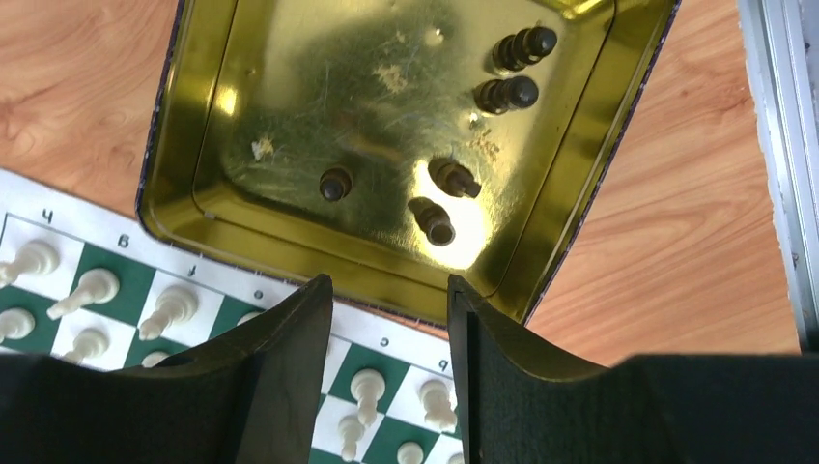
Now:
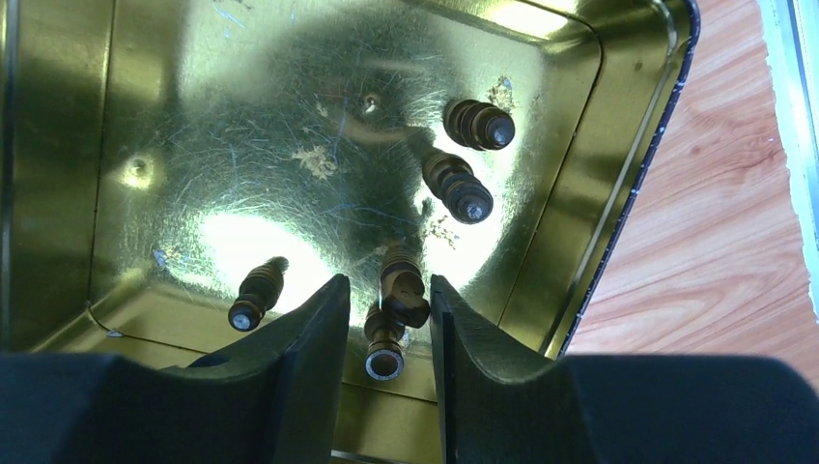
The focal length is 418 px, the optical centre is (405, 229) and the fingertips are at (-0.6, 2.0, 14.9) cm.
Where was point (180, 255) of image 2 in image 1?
[273, 149]
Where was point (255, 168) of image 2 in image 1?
[343, 80]
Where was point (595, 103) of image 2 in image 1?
[608, 46]
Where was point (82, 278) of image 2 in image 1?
[190, 167]
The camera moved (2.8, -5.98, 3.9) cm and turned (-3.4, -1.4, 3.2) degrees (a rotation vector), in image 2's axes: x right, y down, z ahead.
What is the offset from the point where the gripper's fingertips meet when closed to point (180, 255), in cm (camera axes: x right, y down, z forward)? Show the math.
Match in image 1: (273, 149)
Lens distortion: small
With the camera's turn undone = (273, 149) rotated by (3.4, 1.4, -3.2) degrees = (278, 131)
Shift in y = 131 - 255 = -124 px
Pixels from centre = 131 - 229 = -98 px
Depth = (focal length * move down - pixels from centre * move ahead) / shift = (418 * (-5.98) - (-98) * 3.9) / (-124) = (-2499.64 - (-382.2)) / (-124) = -2117.44 / (-124) = 17.1 cm
Right of the camera = (x - centre x) * depth / focal length = (180 - 405) * 17.1 / 418 = -9.2 cm
Down from the camera = (y - centre y) * depth / focal length = (255 - 229) * 17.1 / 418 = 1.1 cm
From the fingertips = (right, down, depth) - fingertips = (-9.2, 1.1, 17.1) - (-0.6, 2.0, 14.9) = (-8.6, -0.9, 2.2) cm
Between the fingers? no
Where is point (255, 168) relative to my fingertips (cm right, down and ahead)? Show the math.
Match in image 1: (343, 80)
Lens distortion: small
With the camera's turn undone = (343, 80) rotated by (3.4, 1.4, -3.2) degrees = (343, 56)
Shift in y = 56 - 168 = -112 px
Pixels from centre = 56 - 229 = -173 px
Depth = (focal length * move down - pixels from centre * move ahead) / shift = (418 * (-5.98) - (-173) * 3.9) / (-112) = (-2499.64 - (-674.7)) / (-112) = -1824.94 / (-112) = 16.3 cm
Right of the camera = (x - centre x) * depth / focal length = (255 - 405) * 16.3 / 418 = -5.8 cm
Down from the camera = (y - centre y) * depth / focal length = (168 - 229) * 16.3 / 418 = -2.4 cm
From the fingertips = (right, down, depth) - fingertips = (-5.8, -2.4, 16.3) - (-0.6, 2.0, 14.9) = (-5.2, -4.4, 1.4) cm
Between the fingers? no
